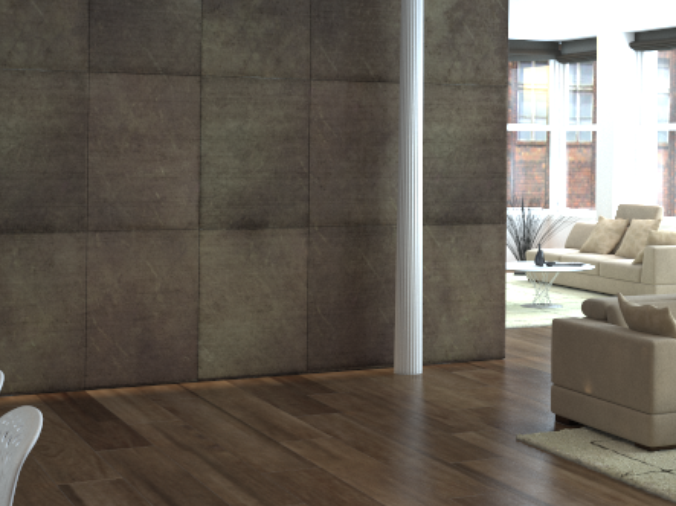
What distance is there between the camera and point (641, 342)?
684 cm

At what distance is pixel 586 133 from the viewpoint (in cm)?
1748

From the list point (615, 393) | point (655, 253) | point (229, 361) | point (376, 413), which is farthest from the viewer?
point (655, 253)

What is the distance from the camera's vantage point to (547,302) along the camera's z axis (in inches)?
526

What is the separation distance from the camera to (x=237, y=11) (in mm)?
8998

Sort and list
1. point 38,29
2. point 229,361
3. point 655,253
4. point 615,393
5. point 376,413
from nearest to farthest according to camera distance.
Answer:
point 615,393, point 376,413, point 38,29, point 229,361, point 655,253

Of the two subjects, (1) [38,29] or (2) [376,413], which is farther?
(1) [38,29]

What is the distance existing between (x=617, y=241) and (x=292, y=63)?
21.2 feet

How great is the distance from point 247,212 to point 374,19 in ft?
5.29

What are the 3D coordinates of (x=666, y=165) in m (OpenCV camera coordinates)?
(3.91, -1.04, 15.85)

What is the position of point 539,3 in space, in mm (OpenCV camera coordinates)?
(1997, -2483, 13239)

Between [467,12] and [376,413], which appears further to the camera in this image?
[467,12]

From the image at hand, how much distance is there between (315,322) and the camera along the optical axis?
938 cm

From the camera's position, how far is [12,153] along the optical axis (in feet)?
28.1

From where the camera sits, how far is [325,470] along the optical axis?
21.8ft

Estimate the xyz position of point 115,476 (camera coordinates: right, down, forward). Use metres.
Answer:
(-1.03, 1.03, 6.59)

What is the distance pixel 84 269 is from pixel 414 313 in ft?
7.17

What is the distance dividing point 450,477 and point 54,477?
6.04 feet

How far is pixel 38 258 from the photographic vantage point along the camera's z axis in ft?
28.4

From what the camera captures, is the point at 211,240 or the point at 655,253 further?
the point at 655,253

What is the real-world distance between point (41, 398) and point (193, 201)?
1.53m

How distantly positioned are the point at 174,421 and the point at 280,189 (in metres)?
2.00

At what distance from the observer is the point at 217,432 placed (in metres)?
7.55
